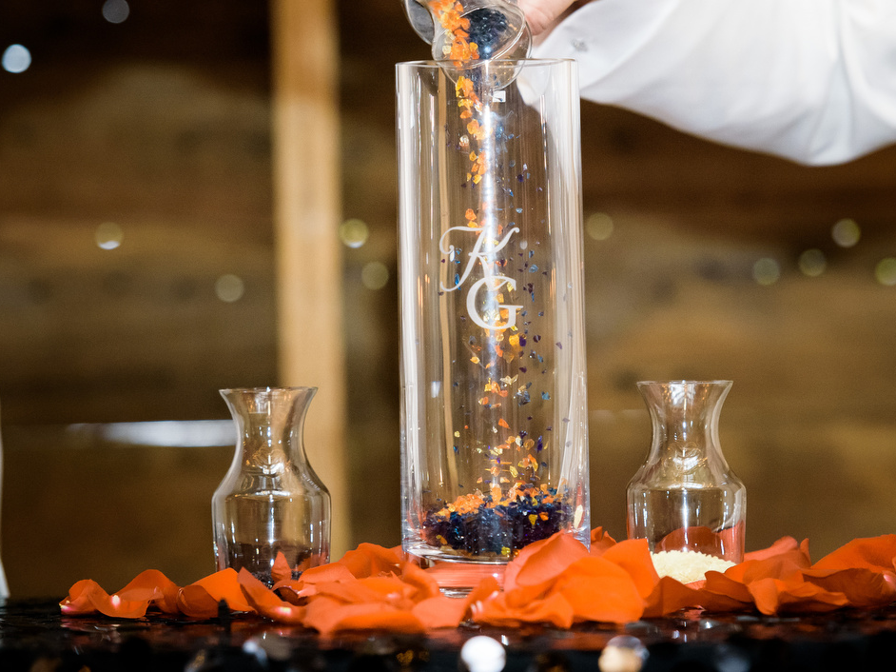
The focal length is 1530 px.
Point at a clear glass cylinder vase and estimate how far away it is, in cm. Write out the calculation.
Location: (490, 307)
Edge pixels: (486, 63), (495, 564)
Span in the image = √((495 - 486)² + (564 - 63)²) = 501 px
Physical span ≈ 22.7 cm
Depth = focal length × physical span / span in the image = 1530 × 22.7 / 501 = 69.3 cm
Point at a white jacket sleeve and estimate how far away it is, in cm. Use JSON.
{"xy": [804, 21], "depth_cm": 97.9}
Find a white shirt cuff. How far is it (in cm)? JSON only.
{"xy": [630, 3], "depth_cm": 93.1}
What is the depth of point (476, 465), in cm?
68.9
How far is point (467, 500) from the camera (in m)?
0.684
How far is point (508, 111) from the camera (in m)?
0.699
